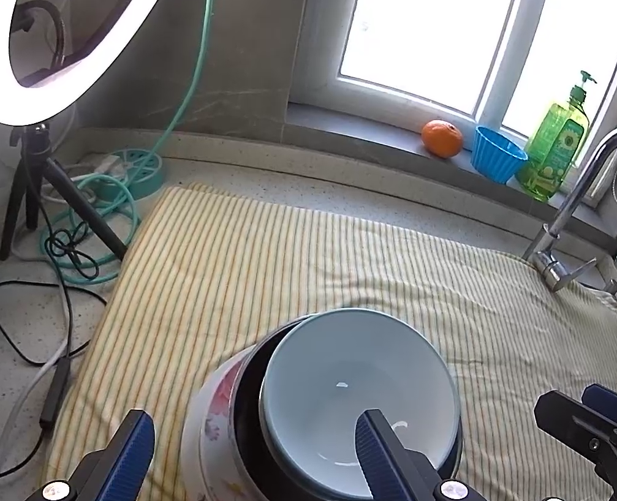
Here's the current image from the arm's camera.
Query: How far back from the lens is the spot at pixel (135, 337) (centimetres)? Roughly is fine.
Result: 31
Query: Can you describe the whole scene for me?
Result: A stack of dishes with a pale bowl on top sits on a striped cloth spread over a counter, with dark gripper fingers reaching in from the bottom edge. Behind it, a windowsill holds an orange fruit, a small blue ridged cup and a green pump bottle, with a metal faucet at the right. On the left are a glowing ring light, a black tripod and a tangle of cables.
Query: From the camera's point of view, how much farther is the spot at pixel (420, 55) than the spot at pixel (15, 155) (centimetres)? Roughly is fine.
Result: 25
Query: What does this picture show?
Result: It shows a stack of bowls and plates on a striped cloth on a counter beside a window, seen from above a gripper.
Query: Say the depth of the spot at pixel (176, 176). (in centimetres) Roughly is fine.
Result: 56
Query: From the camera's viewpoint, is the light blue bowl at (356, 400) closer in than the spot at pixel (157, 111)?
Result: Yep.
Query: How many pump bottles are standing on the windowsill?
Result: Just one.
